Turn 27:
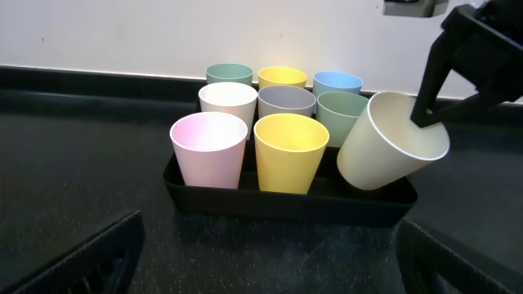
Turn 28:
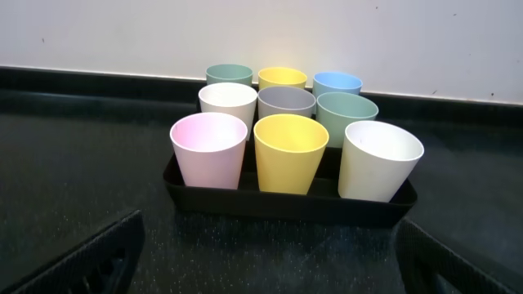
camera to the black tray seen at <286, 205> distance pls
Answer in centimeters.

27.4cm

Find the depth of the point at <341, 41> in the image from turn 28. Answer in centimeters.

48.0cm

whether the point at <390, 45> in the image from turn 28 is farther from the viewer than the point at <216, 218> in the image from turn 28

yep

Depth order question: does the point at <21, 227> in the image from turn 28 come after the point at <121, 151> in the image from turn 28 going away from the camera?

nope

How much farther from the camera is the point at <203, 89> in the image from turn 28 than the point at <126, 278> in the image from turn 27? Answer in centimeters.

26.5cm

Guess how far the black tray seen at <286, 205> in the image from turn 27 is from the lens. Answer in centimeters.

27.4cm

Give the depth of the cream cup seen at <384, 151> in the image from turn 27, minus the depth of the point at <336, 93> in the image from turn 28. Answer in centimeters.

-13.2cm

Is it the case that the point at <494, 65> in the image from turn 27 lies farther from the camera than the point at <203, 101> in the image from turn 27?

nope

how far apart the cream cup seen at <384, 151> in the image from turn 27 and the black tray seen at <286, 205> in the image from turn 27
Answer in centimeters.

10.8cm

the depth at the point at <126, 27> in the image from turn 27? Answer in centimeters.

45.4cm

